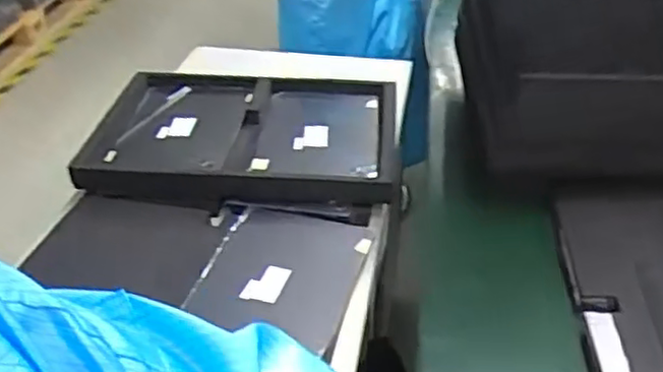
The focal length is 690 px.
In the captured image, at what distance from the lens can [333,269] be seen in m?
0.809

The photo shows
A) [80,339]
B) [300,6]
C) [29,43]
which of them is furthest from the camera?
[29,43]

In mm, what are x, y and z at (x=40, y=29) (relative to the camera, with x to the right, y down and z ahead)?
(-958, -513, 2259)

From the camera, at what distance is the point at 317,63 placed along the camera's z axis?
4.119 ft

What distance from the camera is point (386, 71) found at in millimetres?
1251

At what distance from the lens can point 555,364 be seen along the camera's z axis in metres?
0.584

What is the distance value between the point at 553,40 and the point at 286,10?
941mm

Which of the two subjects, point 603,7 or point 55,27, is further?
point 55,27

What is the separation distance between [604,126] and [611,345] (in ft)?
0.670

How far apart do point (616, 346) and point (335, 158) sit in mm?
453

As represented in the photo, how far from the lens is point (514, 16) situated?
0.592 meters

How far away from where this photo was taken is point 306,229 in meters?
0.842

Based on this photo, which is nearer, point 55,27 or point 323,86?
point 323,86

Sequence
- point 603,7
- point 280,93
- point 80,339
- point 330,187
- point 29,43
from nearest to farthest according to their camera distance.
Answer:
point 80,339
point 603,7
point 330,187
point 280,93
point 29,43

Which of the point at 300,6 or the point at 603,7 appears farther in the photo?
the point at 300,6

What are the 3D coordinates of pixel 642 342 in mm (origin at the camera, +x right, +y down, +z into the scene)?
(244, 123, 540)

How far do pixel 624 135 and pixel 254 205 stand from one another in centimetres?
43.6

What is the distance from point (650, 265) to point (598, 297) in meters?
0.070

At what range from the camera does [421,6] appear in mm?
1465

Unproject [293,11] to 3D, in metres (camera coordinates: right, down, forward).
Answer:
(-0.079, -0.362, 1.424)

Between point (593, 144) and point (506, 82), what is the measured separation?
105 millimetres

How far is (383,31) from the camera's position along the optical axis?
1.380m

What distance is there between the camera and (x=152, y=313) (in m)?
0.344
